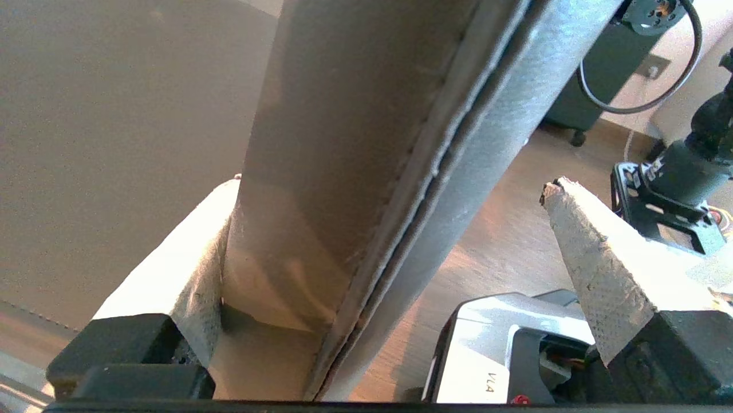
### Distance of the surface at (599, 162) from the lens?
The surface at (599, 162) sits about 1.56 meters away.

### Distance of the surface at (606, 45) from the lens?
The surface at (606, 45) sits about 1.28 meters away.

### Distance of the surface at (428, 334) from the lens?
The surface at (428, 334) sits about 0.89 meters away.

### I need the actual distance from the surface at (599, 162) to the surface at (428, 334), not the on-screen one.
Approximately 1.18 meters.

